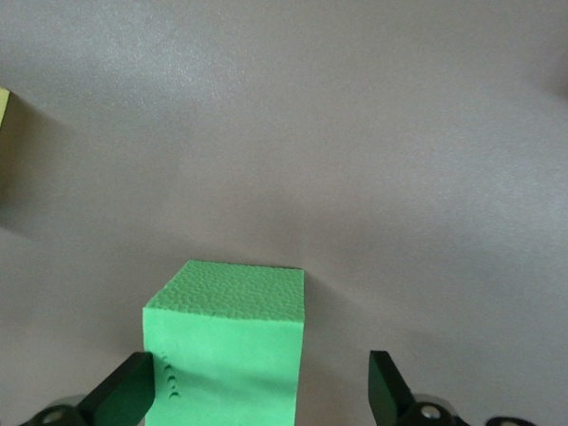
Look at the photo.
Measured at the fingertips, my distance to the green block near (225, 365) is 3 cm.
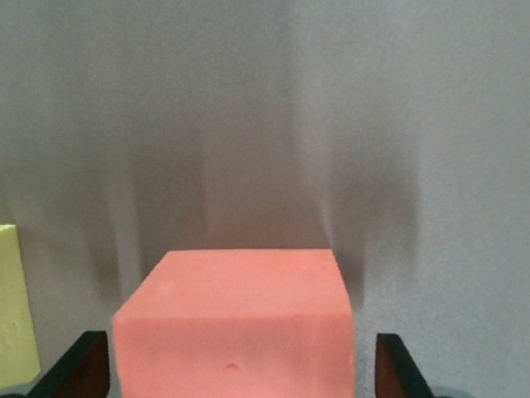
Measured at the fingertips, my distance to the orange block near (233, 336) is 6 cm.
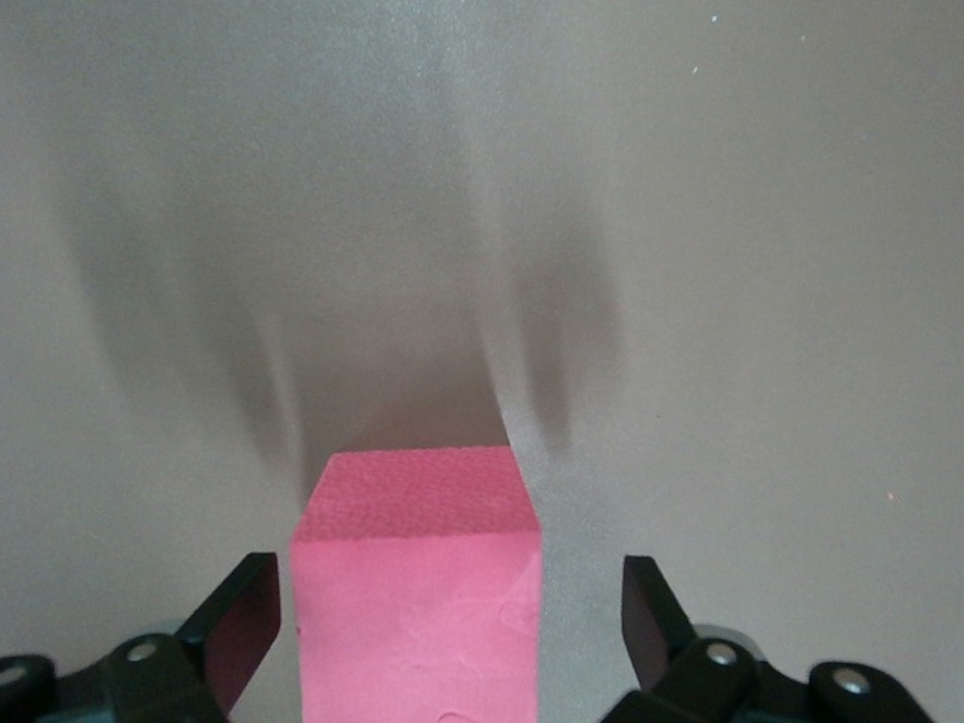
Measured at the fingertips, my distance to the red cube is 4 cm.
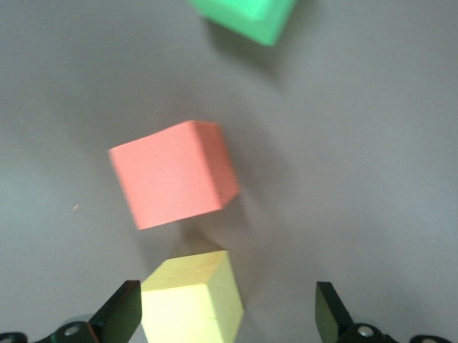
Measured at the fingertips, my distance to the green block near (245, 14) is 16 cm.
